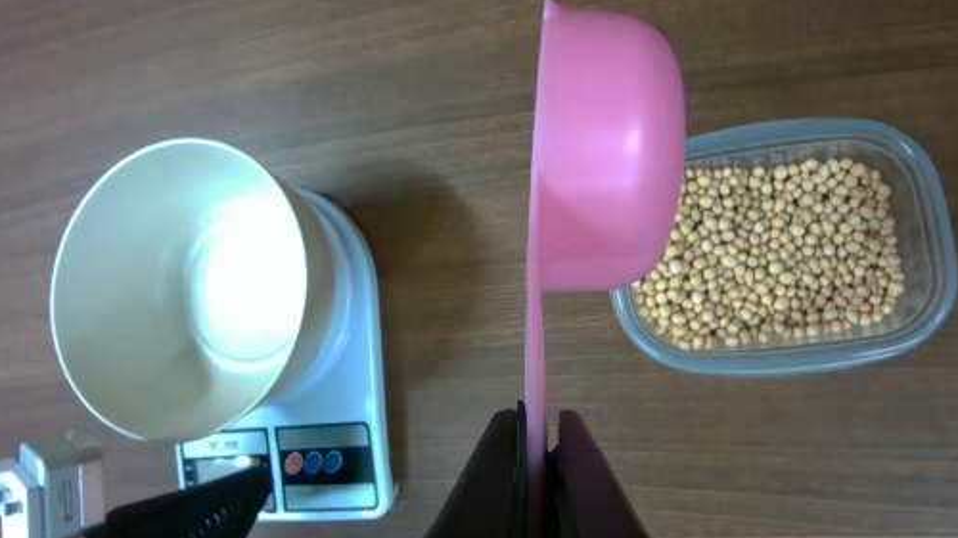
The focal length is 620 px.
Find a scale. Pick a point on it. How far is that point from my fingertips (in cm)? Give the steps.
Where the fingertips would meet: pixel (538, 441), depth ≈ 9.5 cm
Scale: pixel (313, 435), depth ≈ 39.7 cm
Forward = object depth - fingertip depth = 39.7 - 9.5 = 30.2 cm
Right of the fingertips ≈ -14.5 cm
Down from the fingertips ≈ 10.8 cm
Distance = √(forward² + right² + down²) = √(30.2² + (-14.5)² + 10.8²) = 35.2 cm
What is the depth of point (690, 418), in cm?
36.7
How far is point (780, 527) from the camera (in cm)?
34.9
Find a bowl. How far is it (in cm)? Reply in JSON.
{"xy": [769, 144], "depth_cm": 31.3}
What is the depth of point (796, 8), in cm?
38.8
